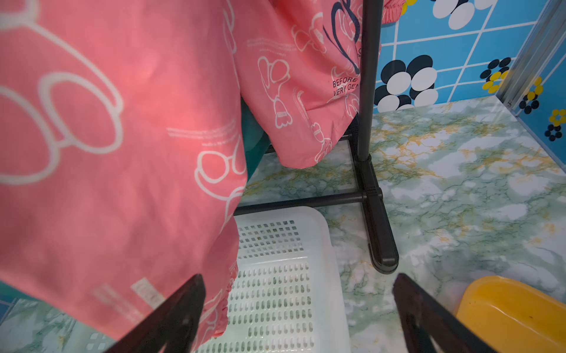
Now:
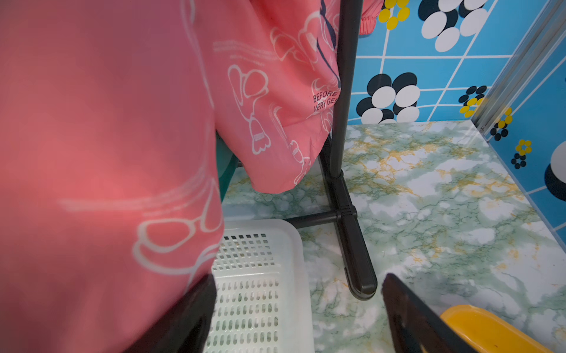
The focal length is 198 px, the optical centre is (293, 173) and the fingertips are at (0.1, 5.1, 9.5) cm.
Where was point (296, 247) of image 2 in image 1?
[322, 230]
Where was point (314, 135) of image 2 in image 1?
[337, 119]
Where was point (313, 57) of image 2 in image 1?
[321, 48]
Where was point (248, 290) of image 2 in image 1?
[281, 274]
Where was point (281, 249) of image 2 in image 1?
[310, 236]
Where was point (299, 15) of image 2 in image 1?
[307, 15]
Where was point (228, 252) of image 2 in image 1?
[262, 239]
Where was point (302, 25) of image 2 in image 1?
[310, 23]
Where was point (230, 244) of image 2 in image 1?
[263, 232]
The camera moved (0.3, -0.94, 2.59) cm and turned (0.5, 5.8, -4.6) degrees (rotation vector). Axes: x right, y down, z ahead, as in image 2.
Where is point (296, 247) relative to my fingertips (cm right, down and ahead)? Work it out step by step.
Match in image 1: (322, 230)
Lens distortion: small
Corrected for the turn = (322, 230) rotated by (-0.5, -5.8, 4.6) degrees = (297, 233)
Parallax in y = 233 − 247 = -14 px
Pixels from centre = 233 − 173 = 60 px
Depth = (focal length × move down − pixels from centre × move ahead) ÷ parallax = (198 × (-0.94) − 60 × 2.59) ÷ (-14) = (-186.12 − 155.4) ÷ (-14) = -341.52 ÷ (-14) = 24.4 cm
Right of the camera ≈ 0.3 cm
Down from the camera ≈ 8.7 cm
From the fingertips = (right, down, depth) − fingertips = (0.3, 8.7, 24.4) − (0.1, 5.1, 9.5) = (0.2, 3.6, 14.9) cm
Would the fingertips close on that exact spot? no
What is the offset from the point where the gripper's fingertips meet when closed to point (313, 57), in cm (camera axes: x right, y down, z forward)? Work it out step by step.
Match in image 1: (321, 48)
Lens distortion: small
Corrected for the turn = (321, 48) rotated by (-0.5, -5.8, 4.6) degrees = (310, 54)
Parallax in x = 310 − 313 = -3 px, too small to triangulate
Depth by eye ≈ 17.3 cm
Right of the camera ≈ 1.7 cm
Down from the camera ≈ -9.5 cm
From the fingertips = (right, down, depth) − fingertips = (1.7, -9.5, 17.3) − (0.1, 5.1, 9.5) = (1.6, -14.6, 7.8) cm
Would the fingertips close on that exact spot? no
